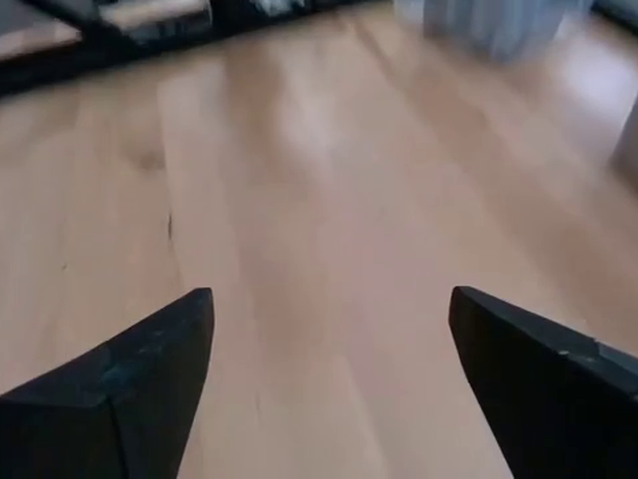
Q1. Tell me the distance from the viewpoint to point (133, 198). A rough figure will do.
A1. roughly 0.37 m

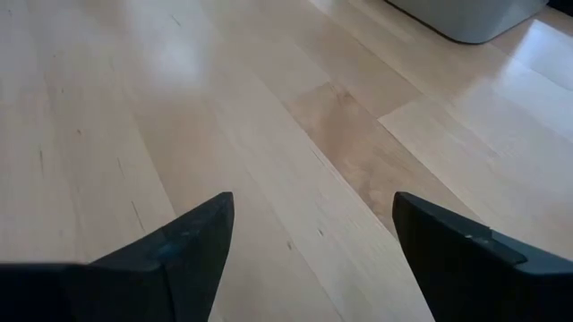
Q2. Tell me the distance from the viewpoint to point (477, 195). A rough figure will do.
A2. roughly 0.17 m

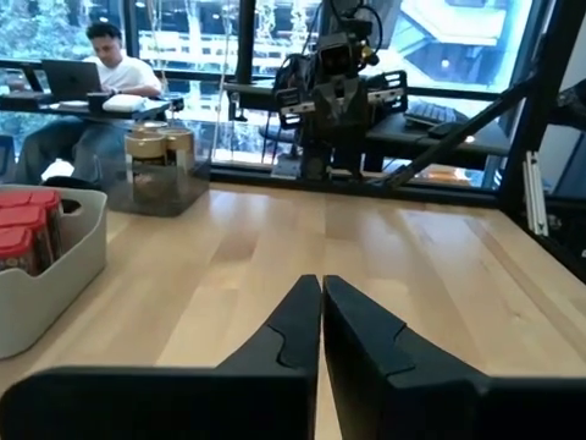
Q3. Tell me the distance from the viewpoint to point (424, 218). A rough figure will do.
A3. roughly 0.68 m

